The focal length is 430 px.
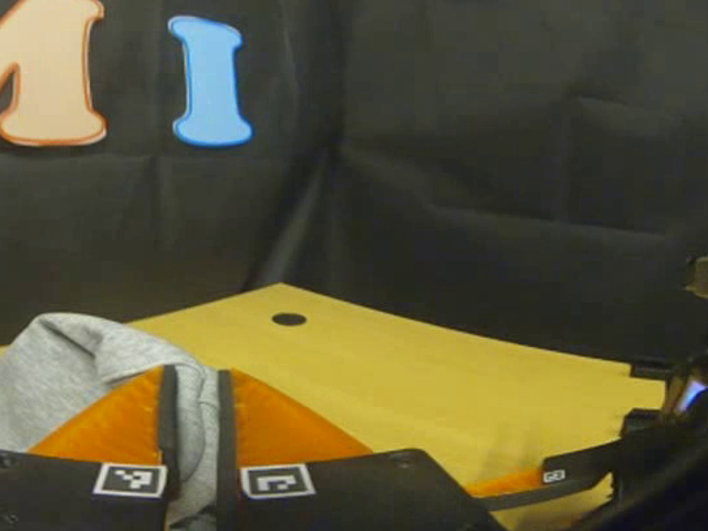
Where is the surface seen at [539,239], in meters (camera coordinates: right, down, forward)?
(0.489, -0.058, 1.006)

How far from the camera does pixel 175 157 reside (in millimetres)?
671

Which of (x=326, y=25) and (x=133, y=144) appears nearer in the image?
(x=133, y=144)

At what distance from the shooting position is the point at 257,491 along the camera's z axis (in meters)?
0.068

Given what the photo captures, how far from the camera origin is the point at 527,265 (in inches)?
40.46

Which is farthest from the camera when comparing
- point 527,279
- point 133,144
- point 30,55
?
point 527,279

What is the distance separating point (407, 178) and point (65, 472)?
1135 millimetres

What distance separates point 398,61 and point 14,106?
1.005 m

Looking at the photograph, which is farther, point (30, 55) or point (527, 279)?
point (527, 279)

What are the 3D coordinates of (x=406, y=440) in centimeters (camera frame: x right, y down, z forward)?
(7.9, 23.6, 46.6)

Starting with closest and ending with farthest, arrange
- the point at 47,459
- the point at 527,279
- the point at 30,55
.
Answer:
the point at 47,459 → the point at 30,55 → the point at 527,279

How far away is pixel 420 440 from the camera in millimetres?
465

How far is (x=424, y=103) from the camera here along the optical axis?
1.071 m

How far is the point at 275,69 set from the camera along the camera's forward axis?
91.8cm

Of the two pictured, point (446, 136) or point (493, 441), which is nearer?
point (493, 441)

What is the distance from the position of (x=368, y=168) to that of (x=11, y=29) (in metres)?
0.965

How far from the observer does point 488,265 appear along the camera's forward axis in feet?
3.520

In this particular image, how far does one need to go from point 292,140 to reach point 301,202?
184 millimetres

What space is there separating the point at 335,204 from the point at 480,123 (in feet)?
1.610

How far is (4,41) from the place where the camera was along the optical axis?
32.9 cm

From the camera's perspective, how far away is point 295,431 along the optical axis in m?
0.101

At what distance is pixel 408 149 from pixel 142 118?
0.734m

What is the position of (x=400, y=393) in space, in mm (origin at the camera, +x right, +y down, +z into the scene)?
(80, 209, 588)
